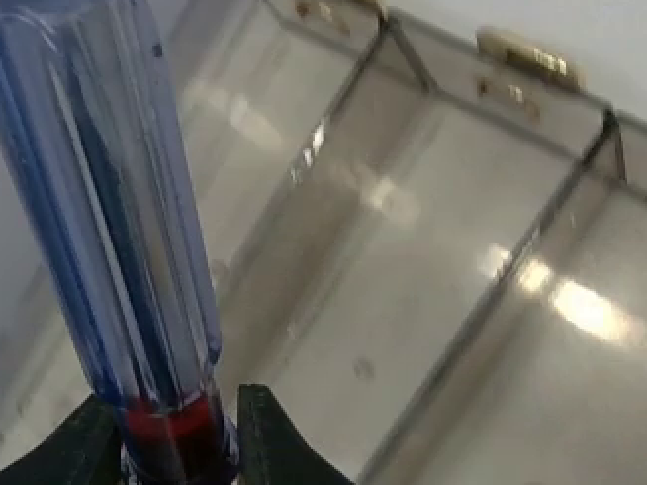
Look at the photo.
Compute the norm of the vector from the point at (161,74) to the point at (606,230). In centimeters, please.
22.5 centimeters.
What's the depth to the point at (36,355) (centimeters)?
36.7 centimeters.
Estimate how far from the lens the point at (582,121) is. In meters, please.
0.275 meters.
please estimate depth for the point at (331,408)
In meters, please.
0.304 meters.
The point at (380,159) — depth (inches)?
12.6 inches.
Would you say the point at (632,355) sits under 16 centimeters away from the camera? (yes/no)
No.
